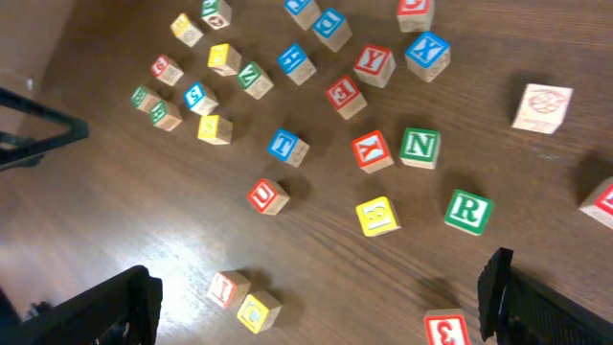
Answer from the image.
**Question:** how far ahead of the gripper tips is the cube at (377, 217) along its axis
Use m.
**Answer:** 0.175 m along the approach axis.

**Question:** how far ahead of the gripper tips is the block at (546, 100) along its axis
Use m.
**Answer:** 0.182 m along the approach axis.

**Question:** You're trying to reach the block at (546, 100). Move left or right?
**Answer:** right

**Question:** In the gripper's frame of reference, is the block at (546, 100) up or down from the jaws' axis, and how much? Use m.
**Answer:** It's 0.020 m up in the gripper's frame.

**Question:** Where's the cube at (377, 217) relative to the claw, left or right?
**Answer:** Hmm, right.

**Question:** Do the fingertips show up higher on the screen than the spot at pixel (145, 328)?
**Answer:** Yes.

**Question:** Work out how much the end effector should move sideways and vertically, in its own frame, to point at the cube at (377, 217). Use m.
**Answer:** It's 0.068 m right and 0.088 m down.

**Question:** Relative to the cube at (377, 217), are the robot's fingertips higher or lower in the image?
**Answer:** In the image, the robot's fingertips appear lower than the cube at (377, 217).

